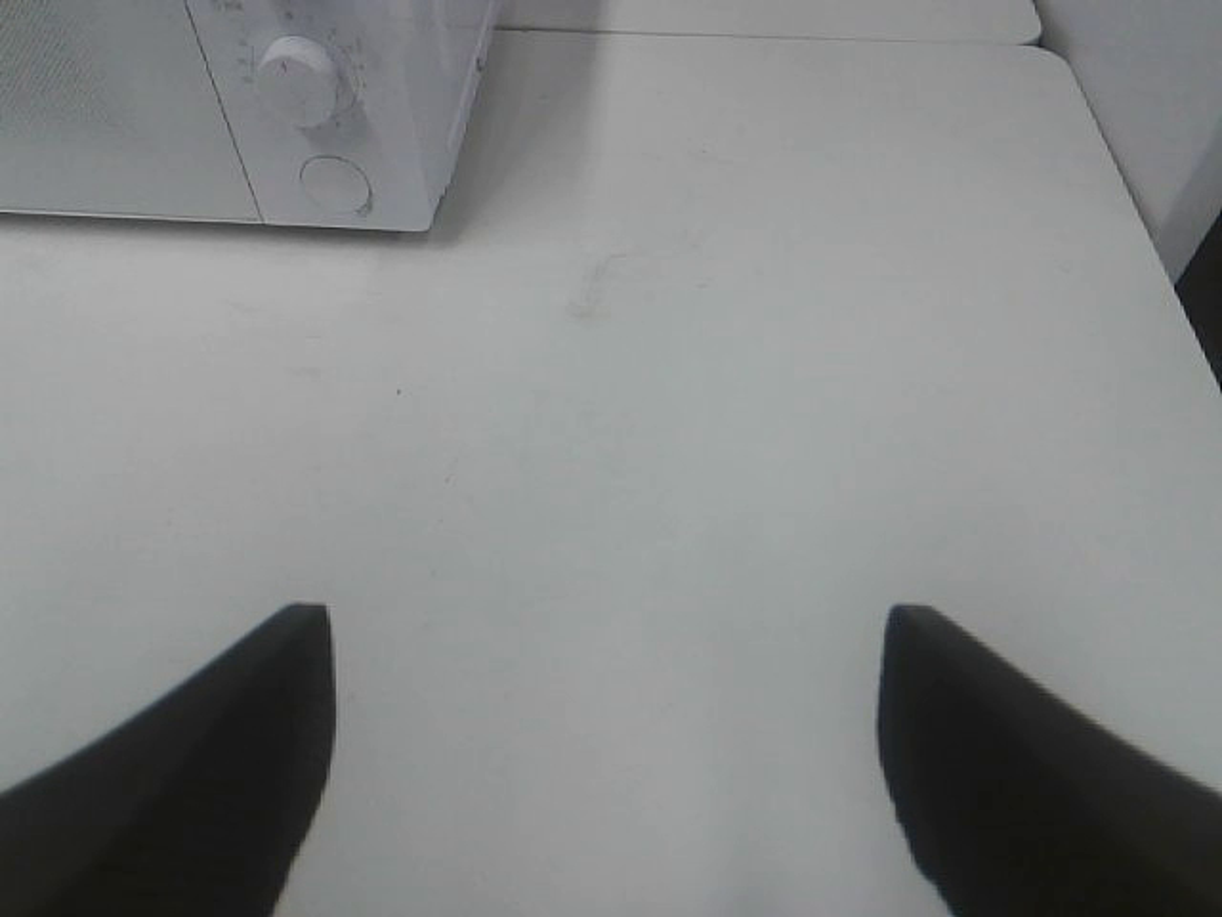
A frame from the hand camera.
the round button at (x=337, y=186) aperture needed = 0.04 m
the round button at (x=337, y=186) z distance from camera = 0.50 m
